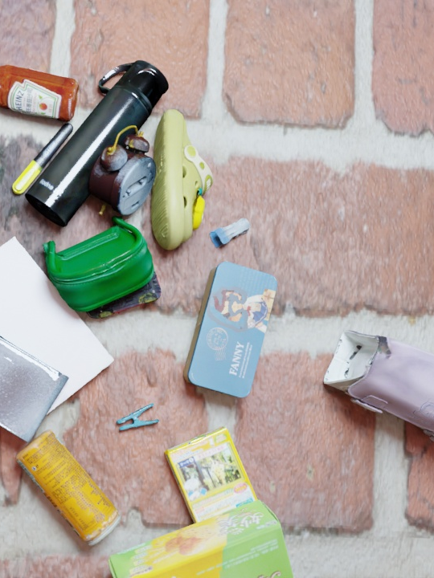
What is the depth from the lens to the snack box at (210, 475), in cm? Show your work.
Edges: (195, 437), (227, 511)
Real size across the view ≈ 10.5 cm
Size in pixels = sqrt((227 - 195)^2 + (511 - 437)^2) = 81 px
Focal length ≈ 740 px
Distance = focal length * real size / size in pixels = 740 * 10.5 / 81 = 95.9 cm
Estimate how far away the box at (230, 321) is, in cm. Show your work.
Edges: (247, 267), (215, 391)
Real size across the view ≈ 16.9 cm
Size in pixels = sqrt((247 - 215)^2 + (391 - 267)^2) = 128 px
Distance = focal length * real size / size in pixels = 740 * 16.9 / 128 = 97.7 cm
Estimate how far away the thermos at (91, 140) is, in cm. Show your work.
Edges: (148, 62), (44, 217)
Real size across the view ≈ 25.2 cm
Size in pixels = sqrt((148 - 44)^2 + (217 - 62)^2) = 187 px
Distance = focal length * real size / size in pixels = 740 * 25.2 / 187 = 99.7 cm
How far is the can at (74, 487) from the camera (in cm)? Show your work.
Edges: (31, 441), (108, 534)
Real size across the view ≈ 15.2 cm
Size in pixels = sqrt((108 - 31)^2 + (534 - 441)^2) = 121 px
Distance = focal length * real size / size in pixels = 740 * 15.2 / 121 = 93.0 cm
